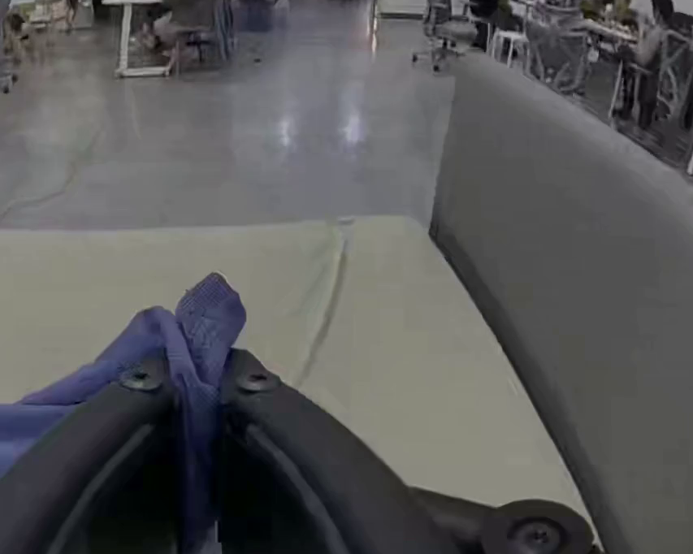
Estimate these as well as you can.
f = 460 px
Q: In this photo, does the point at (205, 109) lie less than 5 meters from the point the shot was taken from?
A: yes
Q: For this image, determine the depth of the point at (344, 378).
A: 0.95 meters or so.
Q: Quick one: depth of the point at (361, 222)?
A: The point at (361, 222) sits about 1.38 meters away.
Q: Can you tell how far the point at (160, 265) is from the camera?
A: It's roughly 1.11 meters from the lens.
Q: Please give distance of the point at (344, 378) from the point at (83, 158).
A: I'd say 2.36 meters.
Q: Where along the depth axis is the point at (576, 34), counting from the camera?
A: 2.81 meters.
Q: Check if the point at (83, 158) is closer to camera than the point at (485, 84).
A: no
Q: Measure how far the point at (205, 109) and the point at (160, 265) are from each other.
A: Best guess: 2.50 meters.
